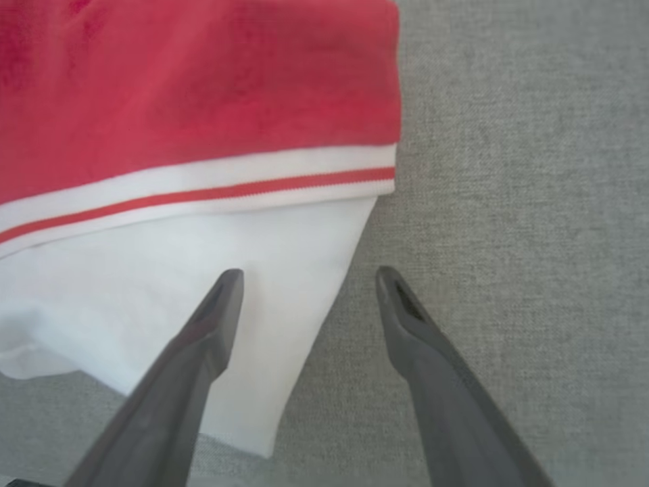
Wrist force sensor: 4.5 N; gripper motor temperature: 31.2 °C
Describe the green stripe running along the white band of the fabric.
The stripe along the white band is red, not green.

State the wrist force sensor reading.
4.5 N

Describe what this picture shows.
A piece of red and white fabric with a striped band lies on a grey textured surface, with two dark gripper fingers reaching in from the bottom.

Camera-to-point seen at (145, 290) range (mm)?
around 113 millimeters

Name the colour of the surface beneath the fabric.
Grey

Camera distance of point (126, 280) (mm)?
around 115 millimeters

